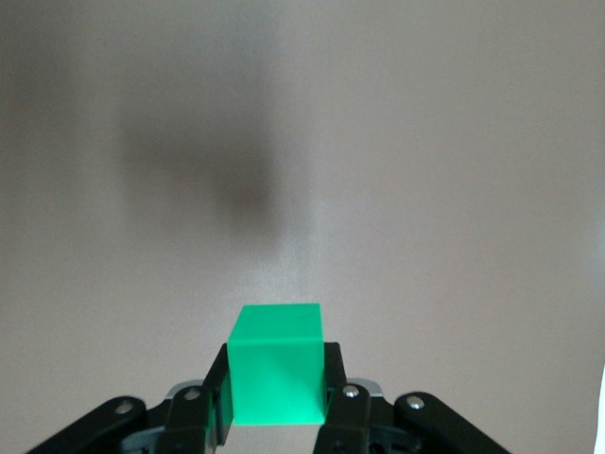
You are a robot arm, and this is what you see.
**Distance of the surface at x=537, y=112 from camera < 49 centimetres?**
yes

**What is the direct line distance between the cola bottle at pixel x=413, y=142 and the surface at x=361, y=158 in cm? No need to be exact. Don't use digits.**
not in view

**The green cube or the surface at x=205, y=93: which one is nearer the camera?**
the green cube

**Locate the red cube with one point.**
not visible

**In this picture, how far from the camera is the surface at x=46, y=16 in cm? No need to be exact. Don't use digits.**
twenty-six centimetres

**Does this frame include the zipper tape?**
no

